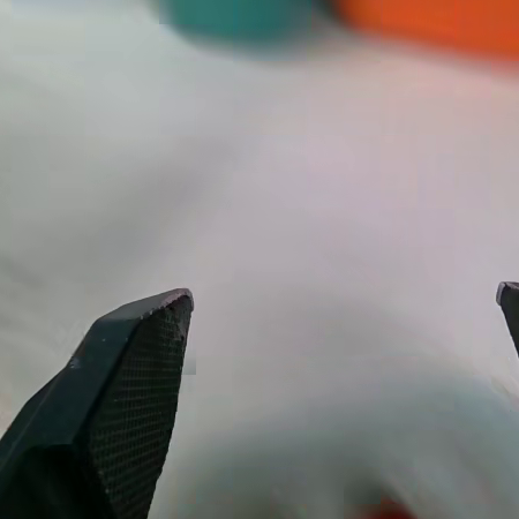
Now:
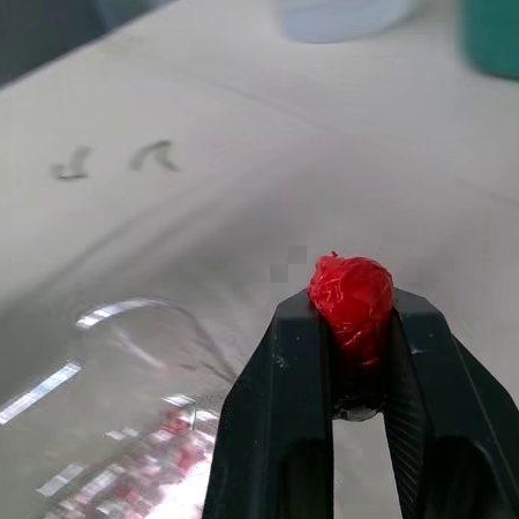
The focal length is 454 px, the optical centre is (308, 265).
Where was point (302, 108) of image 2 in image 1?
[23, 74]
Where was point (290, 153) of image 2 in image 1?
[6, 118]
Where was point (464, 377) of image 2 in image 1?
on the gripper
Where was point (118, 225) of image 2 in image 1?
out of view
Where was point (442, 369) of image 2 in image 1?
on the gripper
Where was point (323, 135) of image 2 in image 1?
[42, 99]
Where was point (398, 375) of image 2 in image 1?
on the gripper
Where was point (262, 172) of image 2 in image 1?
out of view
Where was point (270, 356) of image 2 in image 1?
on the gripper
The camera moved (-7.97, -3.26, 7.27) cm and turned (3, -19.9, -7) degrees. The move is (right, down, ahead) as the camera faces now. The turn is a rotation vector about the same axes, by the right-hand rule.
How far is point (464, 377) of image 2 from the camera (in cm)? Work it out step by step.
Match in image 1: it moves with the camera, so can't triangulate
Depth ~ 6.4 cm
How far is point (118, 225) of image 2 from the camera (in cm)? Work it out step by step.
Match in image 1: out of view, so can't triangulate
Depth ~ 35.9 cm
